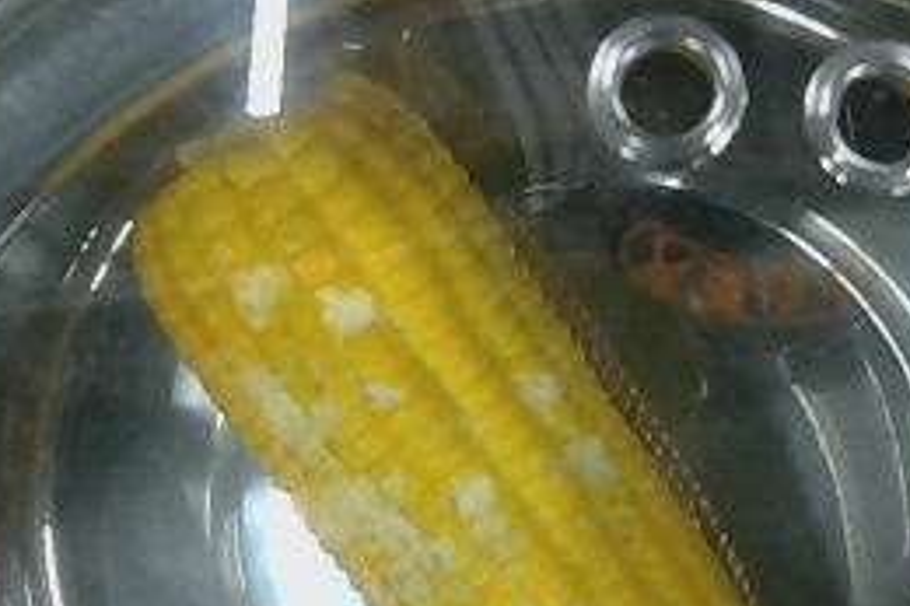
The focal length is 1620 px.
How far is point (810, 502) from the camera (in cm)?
28.9
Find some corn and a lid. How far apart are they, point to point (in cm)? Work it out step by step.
Corn: at (330, 271), depth ≈ 21.8 cm
Lid: at (642, 190), depth ≈ 26.2 cm
Gap in the image plane ≈ 4.5 cm
Depth gap = 26.2 - 21.8 = 4.4 cm
Distance = √(gap in the image plane² + depth gap²) = √(4.5² + 4.4²) = 6.3 cm
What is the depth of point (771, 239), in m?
0.27
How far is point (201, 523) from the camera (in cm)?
26.1
